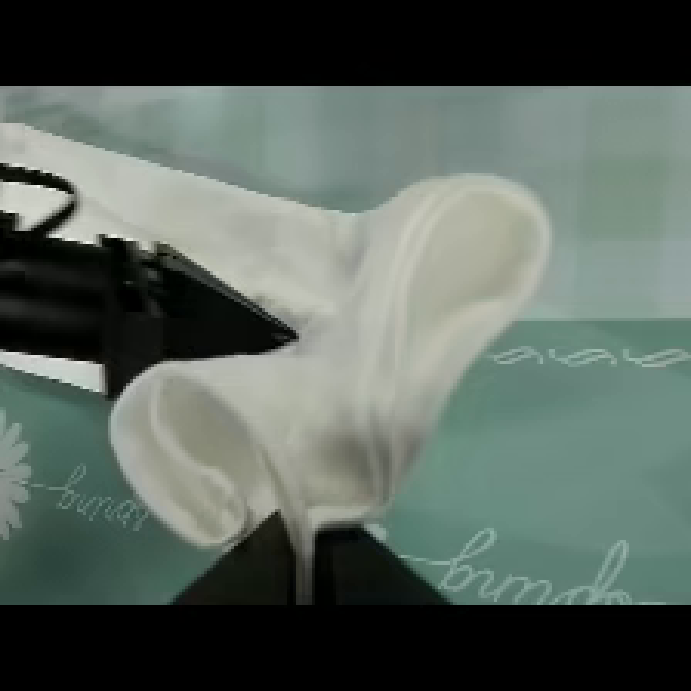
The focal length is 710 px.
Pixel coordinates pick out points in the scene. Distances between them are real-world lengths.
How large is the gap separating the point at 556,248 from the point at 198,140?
0.251m

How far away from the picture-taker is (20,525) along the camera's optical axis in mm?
574

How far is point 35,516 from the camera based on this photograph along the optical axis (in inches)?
22.26

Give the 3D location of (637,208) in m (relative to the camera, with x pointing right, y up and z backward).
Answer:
(0.161, 0.084, -0.339)

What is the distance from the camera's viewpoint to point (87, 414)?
0.536 m

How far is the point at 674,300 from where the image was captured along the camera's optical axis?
0.332 meters

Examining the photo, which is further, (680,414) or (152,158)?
(152,158)

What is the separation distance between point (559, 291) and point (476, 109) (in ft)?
0.359

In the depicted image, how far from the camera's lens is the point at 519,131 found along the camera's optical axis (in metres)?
0.368

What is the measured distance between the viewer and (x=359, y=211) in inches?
16.38

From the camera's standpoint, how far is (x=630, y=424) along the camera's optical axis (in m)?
0.337

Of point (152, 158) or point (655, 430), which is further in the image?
point (152, 158)

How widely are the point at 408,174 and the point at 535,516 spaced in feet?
0.654

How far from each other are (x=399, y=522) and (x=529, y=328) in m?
0.127

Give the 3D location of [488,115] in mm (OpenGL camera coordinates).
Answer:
(100, 143, -376)

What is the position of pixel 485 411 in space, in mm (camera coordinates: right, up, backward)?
(98, -15, -373)

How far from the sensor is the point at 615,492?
13.34 inches

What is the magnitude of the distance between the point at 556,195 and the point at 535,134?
0.035 m

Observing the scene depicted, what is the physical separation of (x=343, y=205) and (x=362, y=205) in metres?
0.012

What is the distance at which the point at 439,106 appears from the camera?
1.281 ft
